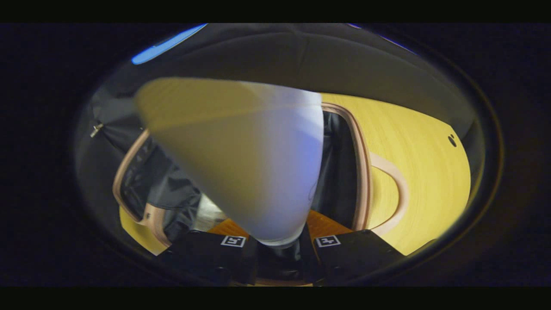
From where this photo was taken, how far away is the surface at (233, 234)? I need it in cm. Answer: It's 8.2 cm away.
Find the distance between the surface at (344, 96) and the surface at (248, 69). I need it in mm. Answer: Around 277 mm.
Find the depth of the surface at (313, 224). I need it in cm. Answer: Estimated at 10.0 cm.
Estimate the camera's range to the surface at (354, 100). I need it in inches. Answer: I'd say 10.3 in.
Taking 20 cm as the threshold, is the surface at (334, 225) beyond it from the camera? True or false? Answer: False
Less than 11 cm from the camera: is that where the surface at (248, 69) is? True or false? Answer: False
